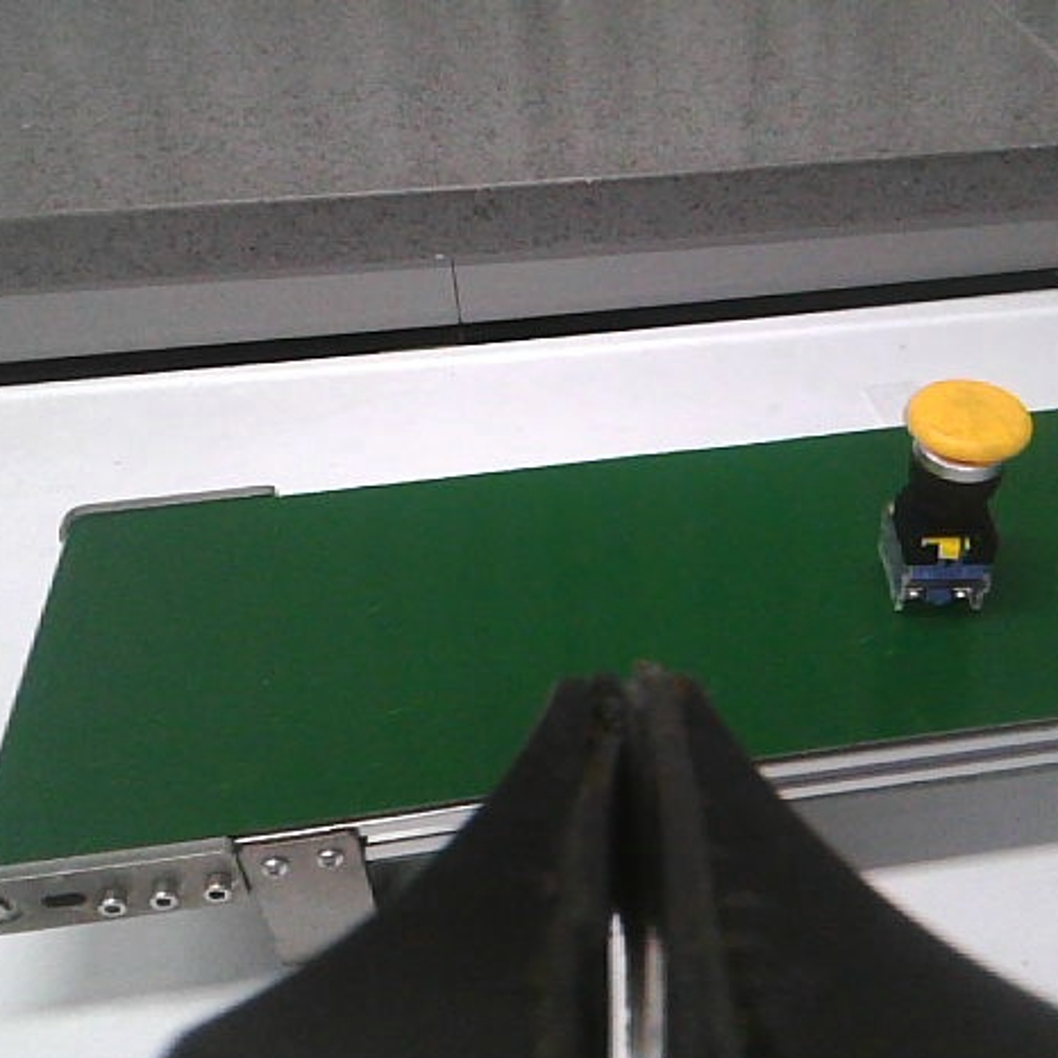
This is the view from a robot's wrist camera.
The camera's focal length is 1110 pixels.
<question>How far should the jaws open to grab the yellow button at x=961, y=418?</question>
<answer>38 mm</answer>
